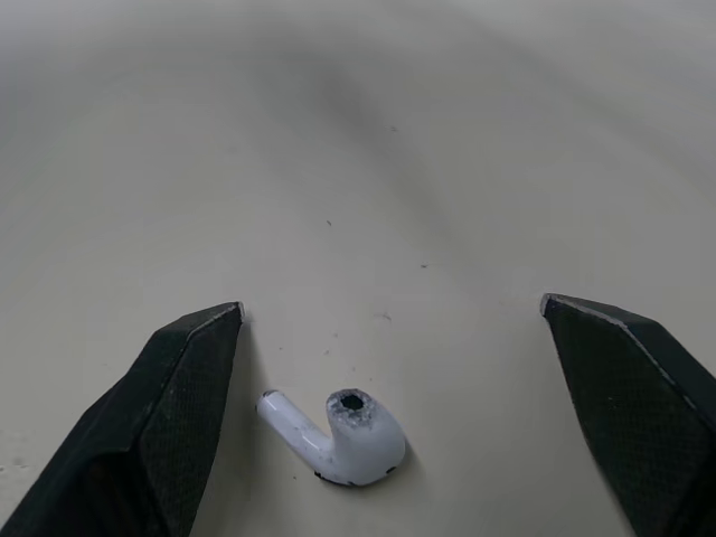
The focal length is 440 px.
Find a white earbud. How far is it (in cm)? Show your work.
Location: (338, 437)
Edges: (301, 458), (367, 394)
Size in the image = sqrt((367 - 301)^2 + (458 - 394)^2) = 92 px
Actual size ≈ 1.8 cm
Distance = focal length * actual size / size in the image = 440 * 1.8 / 92 = 8.6 cm
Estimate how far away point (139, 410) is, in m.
0.060
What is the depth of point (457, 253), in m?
0.118
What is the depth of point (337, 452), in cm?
8.1
